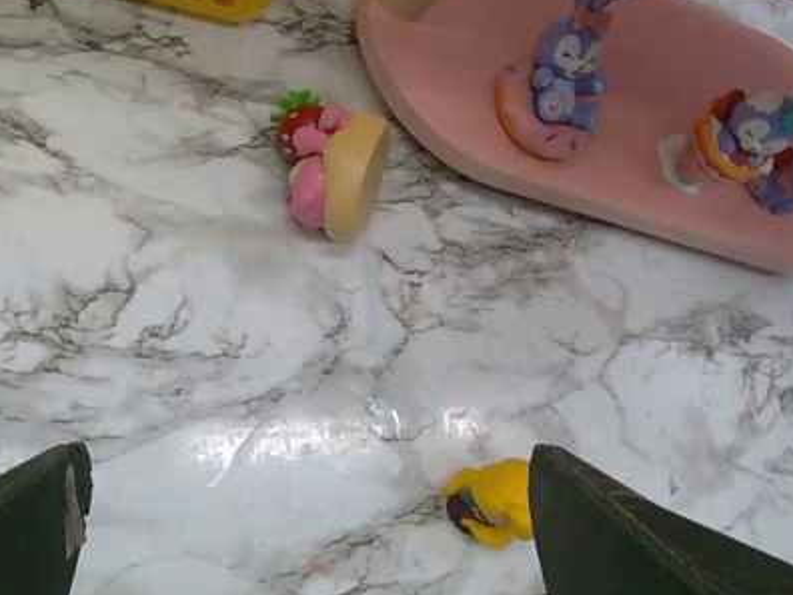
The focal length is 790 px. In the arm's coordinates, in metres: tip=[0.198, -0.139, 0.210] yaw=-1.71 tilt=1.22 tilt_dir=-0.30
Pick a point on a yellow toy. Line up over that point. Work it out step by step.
Yellow toy: at (487, 499)
Going straight down, the gripper lands at: (134, 548)
Error right in the picture ≈ 0.145 m
Error up in the picture ≈ 0.022 m
Picture right, in the arm's axes = (cos(yaw), sin(yaw)) = (cos(-1.71), sin(-1.71)) = (-0.139, -0.990)
Picture up, in the arm's axes = (-sin(yaw), cos(yaw)) = (0.990, -0.139)
Move = error right × picture right + error up × picture up = 0.145 × (-0.139, -0.990) + 0.022 × (0.990, -0.139) = (0.002, -0.147) m
Target = tip + move = (0.198, -0.139) + (0.002, -0.147) = (0.200, -0.286) m
Distance to move = √(0.002² + (-0.147)²) = 0.147 m
Already lined up (within 0.02 m)? 0.147 ≥ 0.02, so no
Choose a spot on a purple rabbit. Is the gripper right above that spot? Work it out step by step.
Purple rabbit: at (567, 83)
Going straight down, the gripper lands at: (134, 548)
Error right in the picture ≈ 0.195 m
Error up in the picture ≈ 0.241 m
Picture right, in the arm's axes = (cos(yaw), sin(yaw)) = (cos(-1.71), sin(-1.71)) = (-0.139, -0.990)
Picture up, in the arm's axes = (-sin(yaw), cos(yaw)) = (0.990, -0.139)
Move = error right × picture right + error up × picture up = 0.195 × (-0.139, -0.990) + 0.241 × (0.990, -0.139) = (0.211, -0.227) m
Target = tip + move = (0.198, -0.139) + (0.211, -0.227) = (0.409, -0.366) m
Distance to move = √(0.211² + (-0.227)²) = 0.310 m
Lined up (within 0.02 m)? 0.310 ≥ 0.02, so no
